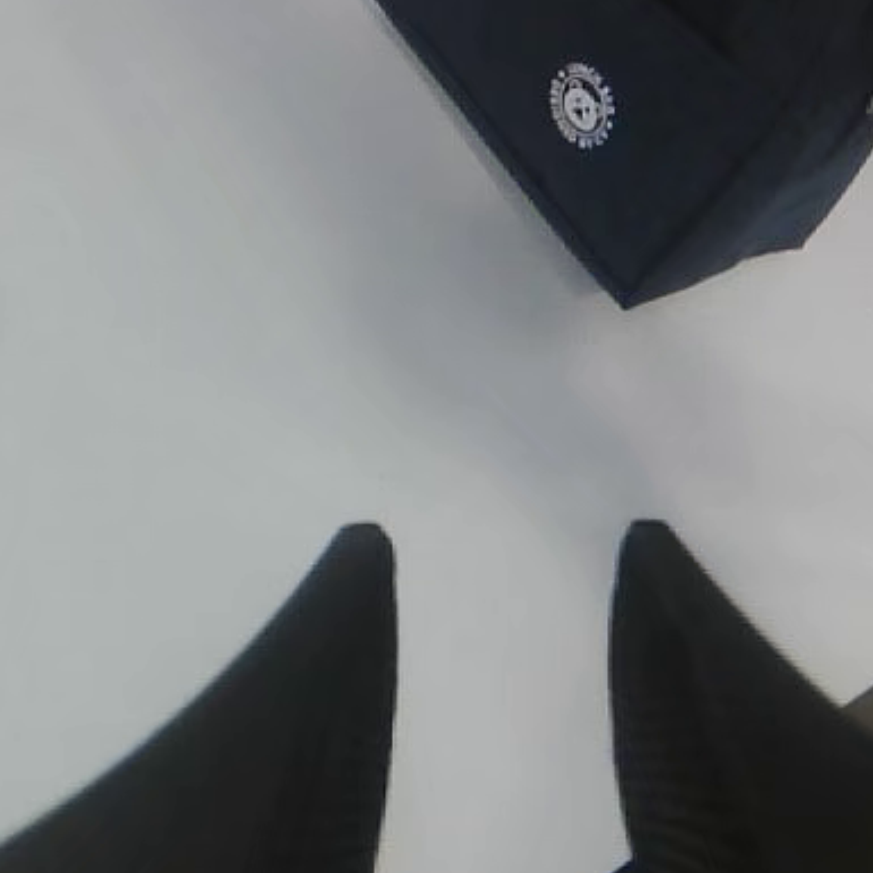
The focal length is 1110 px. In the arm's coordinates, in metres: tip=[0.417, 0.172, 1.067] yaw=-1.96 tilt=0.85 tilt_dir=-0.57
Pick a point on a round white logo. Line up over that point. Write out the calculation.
Round white logo: pixel (588, 103)
Where the gripper would land: (307, 790)
Error right in the picture: about 0.084 m
Error up in the picture: about 0.246 m
Picture right, in the arm's axes = (cos(yaw), sin(yaw)) = (cos(-1.96), sin(-1.96)) = (-0.379, -0.925)
Picture up, in the arm's axes = (-sin(yaw), cos(yaw)) = (0.925, -0.379)
Move = error right * picture right + error up * picture up = 0.084 * (-0.379, -0.925) + 0.246 * (0.925, -0.379) = (0.196, -0.171) m
Goal = tip + move = (0.417, 0.172) + (0.196, -0.171) = (0.613, 0.001) m
Distance to move = sqrt(0.196^2 + (-0.171)^2) = 0.260 m
Lined up before the move (within 0.02 m)? 0.260 >= 0.02, so no
